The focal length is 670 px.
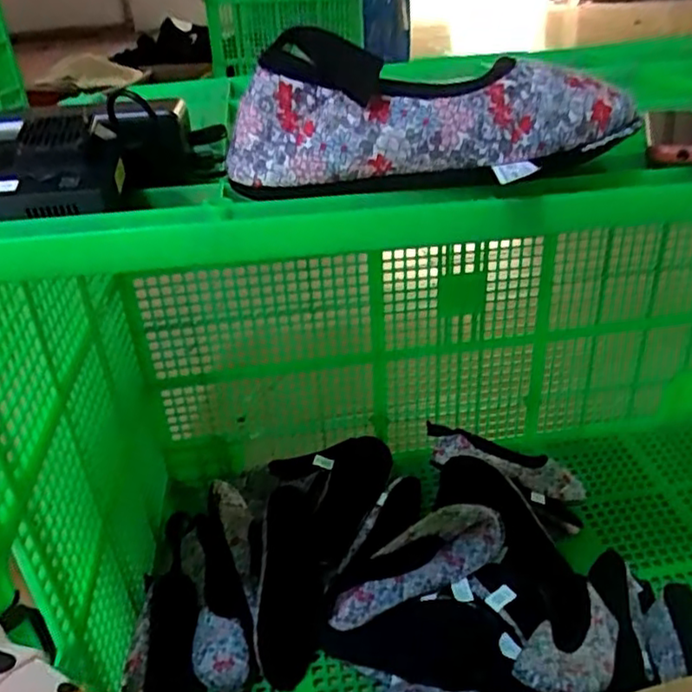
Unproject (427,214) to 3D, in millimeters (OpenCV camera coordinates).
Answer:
(43, -69, 352)

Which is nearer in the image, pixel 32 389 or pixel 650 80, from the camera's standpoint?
pixel 32 389

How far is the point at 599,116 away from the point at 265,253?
0.191 metres

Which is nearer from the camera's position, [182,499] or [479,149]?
[479,149]

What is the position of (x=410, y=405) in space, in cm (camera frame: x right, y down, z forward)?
(10.3, 9.4, 105.8)

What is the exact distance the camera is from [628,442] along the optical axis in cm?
117.4

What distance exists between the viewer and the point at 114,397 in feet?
2.768

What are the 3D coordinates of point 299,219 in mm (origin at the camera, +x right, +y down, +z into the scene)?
(-24, -64, 338)

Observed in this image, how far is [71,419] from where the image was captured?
2.207ft

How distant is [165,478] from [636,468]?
0.778 meters

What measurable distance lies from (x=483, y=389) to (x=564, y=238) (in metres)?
0.265

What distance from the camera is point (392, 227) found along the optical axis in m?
0.352

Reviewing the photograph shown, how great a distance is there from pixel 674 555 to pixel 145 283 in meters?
0.841

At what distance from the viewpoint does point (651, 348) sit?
110.5 cm

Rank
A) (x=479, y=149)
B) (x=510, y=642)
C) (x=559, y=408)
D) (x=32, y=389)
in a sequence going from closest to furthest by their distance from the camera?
(x=479, y=149) < (x=32, y=389) < (x=510, y=642) < (x=559, y=408)

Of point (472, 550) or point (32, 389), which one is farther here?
point (472, 550)

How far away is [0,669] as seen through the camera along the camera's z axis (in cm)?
28.7

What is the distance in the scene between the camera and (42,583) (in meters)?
0.551

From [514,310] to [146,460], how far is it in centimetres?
58.5

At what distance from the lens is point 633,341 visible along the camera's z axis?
1083mm

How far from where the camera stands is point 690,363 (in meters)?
1.167

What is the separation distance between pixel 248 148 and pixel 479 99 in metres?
0.127

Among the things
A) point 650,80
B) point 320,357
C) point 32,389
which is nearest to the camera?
point 32,389
